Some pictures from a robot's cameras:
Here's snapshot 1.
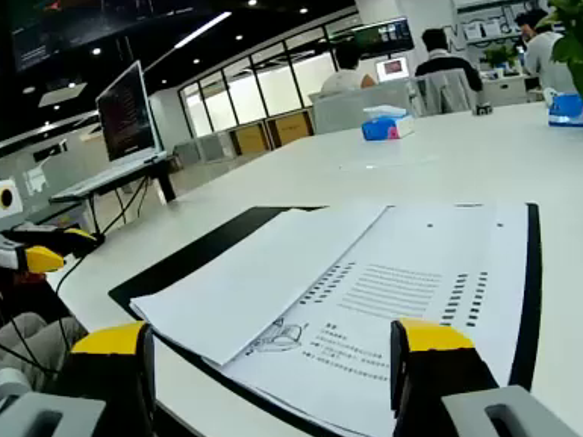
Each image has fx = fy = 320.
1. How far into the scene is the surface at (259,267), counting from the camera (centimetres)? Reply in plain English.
Around 36.2 cm.
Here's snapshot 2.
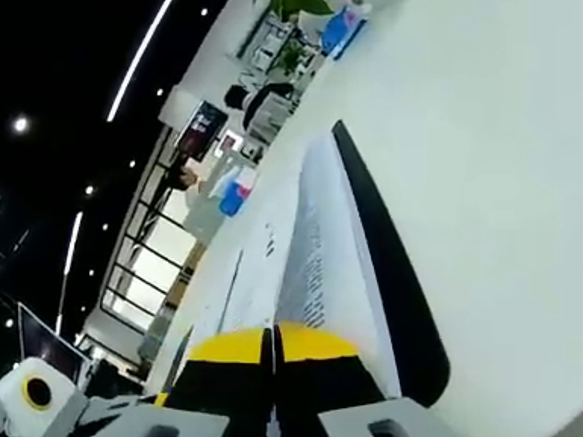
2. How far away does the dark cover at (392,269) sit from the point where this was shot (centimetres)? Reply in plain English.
The camera is 11.9 cm from the dark cover at (392,269).
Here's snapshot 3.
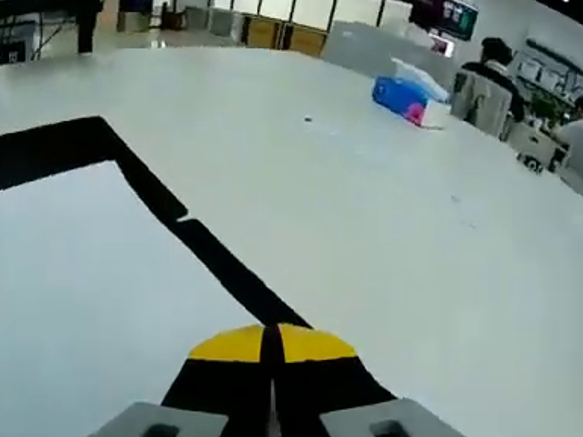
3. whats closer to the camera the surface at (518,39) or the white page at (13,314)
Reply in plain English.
Looks like the white page at (13,314).
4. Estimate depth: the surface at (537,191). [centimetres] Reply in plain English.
Approximately 44.7 cm.
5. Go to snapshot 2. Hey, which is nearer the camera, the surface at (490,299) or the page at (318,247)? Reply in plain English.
The surface at (490,299), by the look of it.
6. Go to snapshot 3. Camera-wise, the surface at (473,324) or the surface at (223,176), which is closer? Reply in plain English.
The surface at (473,324), by the look of it.
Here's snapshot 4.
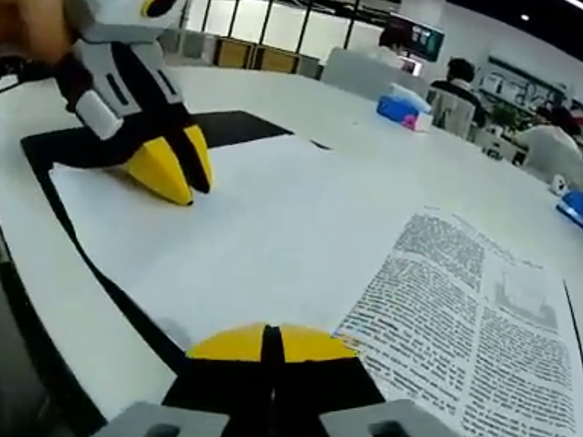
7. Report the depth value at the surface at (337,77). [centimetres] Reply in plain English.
Looks like 124.8 cm.
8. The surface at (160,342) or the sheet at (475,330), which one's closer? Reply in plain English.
It's the surface at (160,342).
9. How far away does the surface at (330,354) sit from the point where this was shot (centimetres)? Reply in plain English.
Maybe 8.7 cm.
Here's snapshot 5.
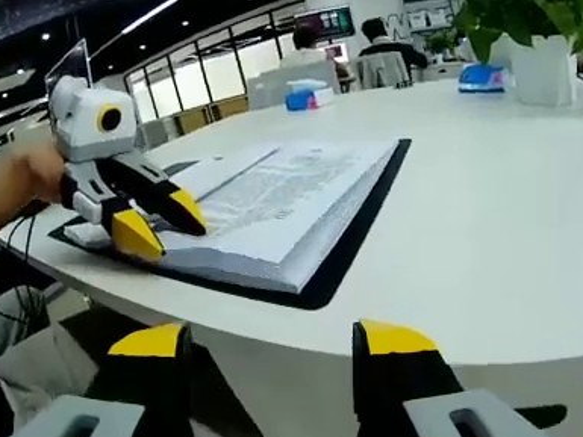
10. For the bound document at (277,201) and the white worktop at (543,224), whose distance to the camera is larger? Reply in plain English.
the bound document
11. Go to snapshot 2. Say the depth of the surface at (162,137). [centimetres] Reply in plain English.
That's 527.4 cm.
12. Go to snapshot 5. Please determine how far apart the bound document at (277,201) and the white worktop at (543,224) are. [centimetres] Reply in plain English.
I get 22.0 cm.
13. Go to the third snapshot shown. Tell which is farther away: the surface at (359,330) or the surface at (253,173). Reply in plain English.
The surface at (253,173), I'd say.
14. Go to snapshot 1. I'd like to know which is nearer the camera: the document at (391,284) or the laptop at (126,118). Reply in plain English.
The document is nearer.
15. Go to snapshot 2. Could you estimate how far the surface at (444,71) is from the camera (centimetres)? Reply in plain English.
It's roughly 15.6 cm from the lens.
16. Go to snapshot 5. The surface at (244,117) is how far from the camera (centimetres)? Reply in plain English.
Close to 124.0 cm.
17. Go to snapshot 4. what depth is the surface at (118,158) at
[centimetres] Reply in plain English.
Maybe 17.9 cm.
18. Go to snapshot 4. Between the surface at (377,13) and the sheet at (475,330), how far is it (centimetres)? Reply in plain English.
Just about 601.4 cm.
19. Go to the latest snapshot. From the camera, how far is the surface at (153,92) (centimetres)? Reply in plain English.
517.0 cm or so.
